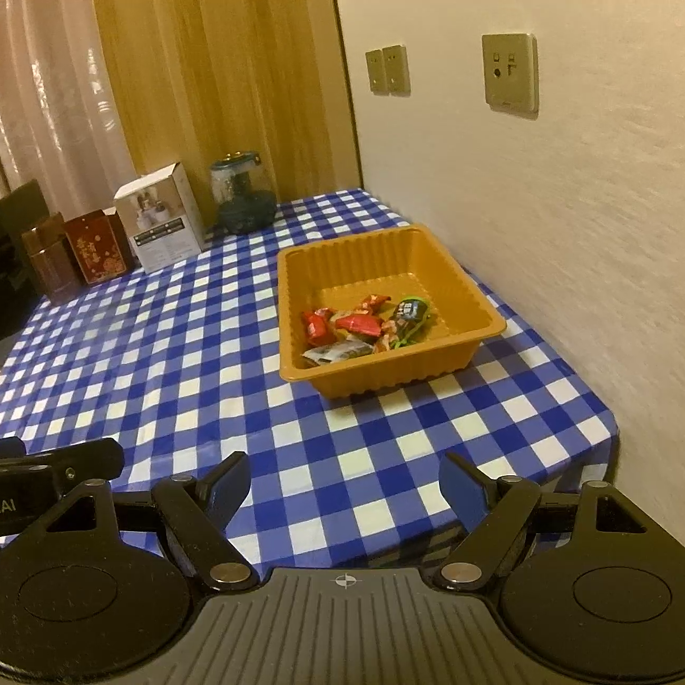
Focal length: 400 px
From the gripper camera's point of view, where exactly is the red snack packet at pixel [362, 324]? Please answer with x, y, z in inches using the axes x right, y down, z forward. (0.8, -1.7, 16.8)
